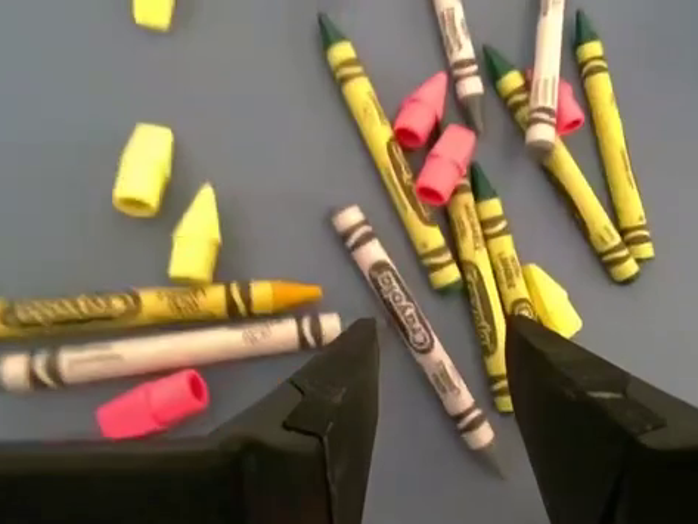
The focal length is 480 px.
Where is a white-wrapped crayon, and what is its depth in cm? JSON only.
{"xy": [410, 325], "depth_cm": 13.5}
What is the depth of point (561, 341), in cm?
9.1
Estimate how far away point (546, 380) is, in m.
0.08
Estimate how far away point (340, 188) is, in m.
0.14
